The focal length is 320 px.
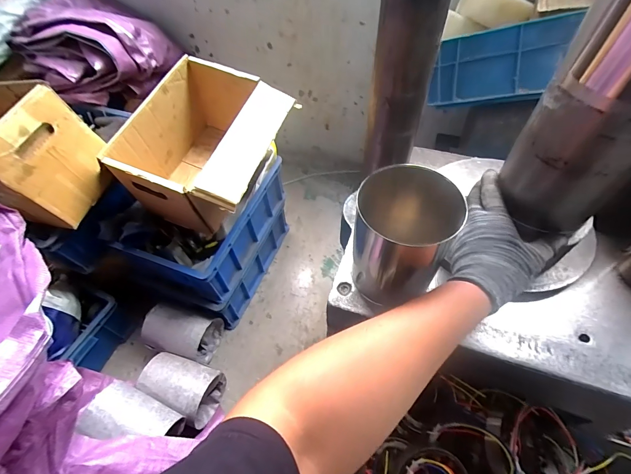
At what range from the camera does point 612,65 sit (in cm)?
28.2

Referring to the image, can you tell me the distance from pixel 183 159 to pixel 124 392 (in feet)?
1.84

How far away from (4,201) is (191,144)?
418mm

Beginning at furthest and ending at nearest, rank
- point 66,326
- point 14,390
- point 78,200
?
point 66,326
point 78,200
point 14,390

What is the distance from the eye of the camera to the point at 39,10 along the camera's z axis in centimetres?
90.1

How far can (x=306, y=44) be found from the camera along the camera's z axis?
0.99 metres

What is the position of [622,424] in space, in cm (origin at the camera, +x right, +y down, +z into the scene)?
(43.0, 26.1, 45.4)

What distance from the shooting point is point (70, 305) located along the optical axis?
0.74m

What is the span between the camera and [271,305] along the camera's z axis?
3.139ft

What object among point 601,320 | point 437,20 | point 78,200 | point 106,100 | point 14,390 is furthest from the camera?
point 106,100

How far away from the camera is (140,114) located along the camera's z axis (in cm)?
67.1

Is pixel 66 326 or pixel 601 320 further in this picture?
pixel 66 326

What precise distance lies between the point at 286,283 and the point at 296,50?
0.72 meters

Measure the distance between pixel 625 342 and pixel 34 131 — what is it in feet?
3.22

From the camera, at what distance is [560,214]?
39.8 centimetres

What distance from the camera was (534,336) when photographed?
1.436 ft

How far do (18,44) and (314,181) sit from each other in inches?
36.92

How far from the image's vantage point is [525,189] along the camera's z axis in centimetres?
40.4

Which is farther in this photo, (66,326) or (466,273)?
(66,326)

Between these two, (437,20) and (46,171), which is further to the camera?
(46,171)

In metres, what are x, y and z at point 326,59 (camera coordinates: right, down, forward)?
(0.034, -0.556, 1.019)

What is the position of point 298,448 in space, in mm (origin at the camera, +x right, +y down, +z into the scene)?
(-13, 162, 249)

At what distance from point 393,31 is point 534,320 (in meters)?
0.41
